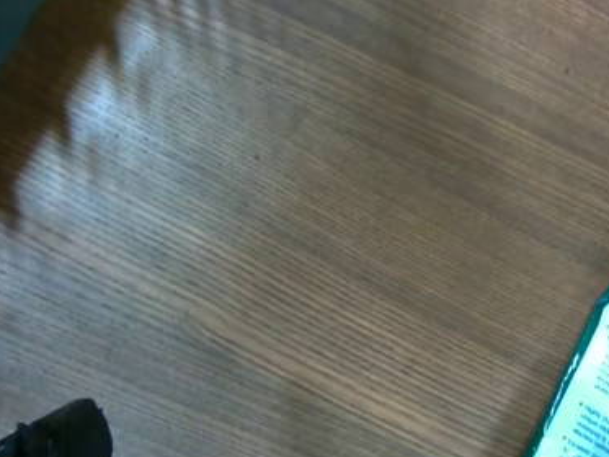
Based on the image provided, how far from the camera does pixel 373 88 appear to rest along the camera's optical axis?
8.72 inches

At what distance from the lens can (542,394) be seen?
8.25 inches

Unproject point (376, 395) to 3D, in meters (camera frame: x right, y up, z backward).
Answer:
(0.029, -0.068, -0.211)

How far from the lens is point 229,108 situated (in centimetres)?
22.1

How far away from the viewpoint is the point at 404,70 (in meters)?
0.222

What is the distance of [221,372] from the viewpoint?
0.212 meters

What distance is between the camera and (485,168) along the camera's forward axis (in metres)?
0.218

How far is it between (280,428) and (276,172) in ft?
0.333

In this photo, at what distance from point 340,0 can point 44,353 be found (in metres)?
0.181

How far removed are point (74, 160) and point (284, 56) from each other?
0.300 feet

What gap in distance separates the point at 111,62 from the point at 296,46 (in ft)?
0.237

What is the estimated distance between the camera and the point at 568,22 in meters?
0.224

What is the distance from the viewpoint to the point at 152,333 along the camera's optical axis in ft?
0.701

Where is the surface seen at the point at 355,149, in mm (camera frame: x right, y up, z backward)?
(21, 33, -219)

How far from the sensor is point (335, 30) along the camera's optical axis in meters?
0.224

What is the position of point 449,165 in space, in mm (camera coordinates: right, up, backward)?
(61, 27, -218)

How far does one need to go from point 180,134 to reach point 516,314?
0.156 meters

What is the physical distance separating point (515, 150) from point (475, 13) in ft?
0.205
